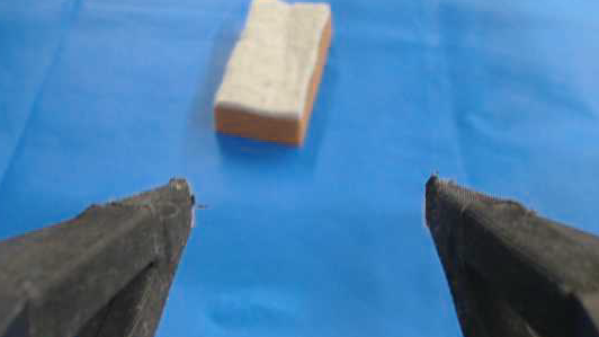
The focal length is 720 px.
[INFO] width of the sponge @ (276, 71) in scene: 6.1 centimeters
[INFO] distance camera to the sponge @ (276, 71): 45.3 centimeters
